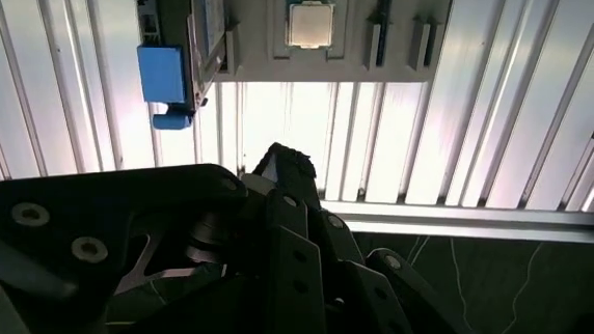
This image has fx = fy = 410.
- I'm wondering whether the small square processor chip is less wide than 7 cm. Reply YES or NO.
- YES.
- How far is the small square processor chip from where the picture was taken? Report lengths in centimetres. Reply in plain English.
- 31.0 cm, roughly.
